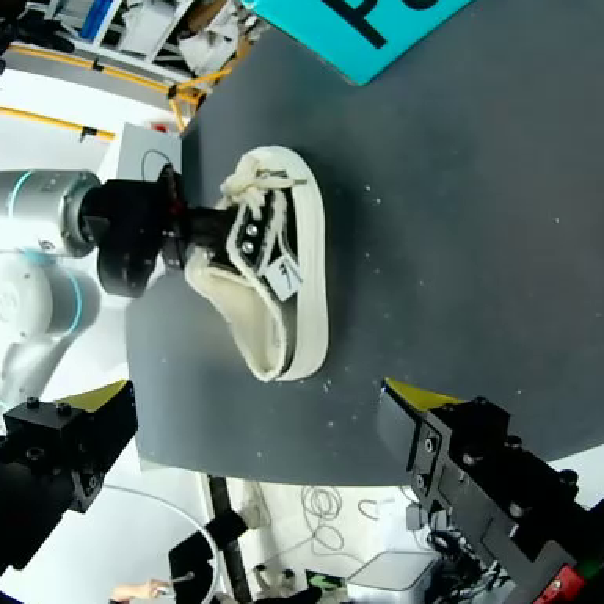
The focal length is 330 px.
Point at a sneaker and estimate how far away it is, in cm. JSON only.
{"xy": [265, 283], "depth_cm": 29.6}
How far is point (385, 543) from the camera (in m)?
0.750
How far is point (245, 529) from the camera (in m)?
1.221
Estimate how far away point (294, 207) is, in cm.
32.1
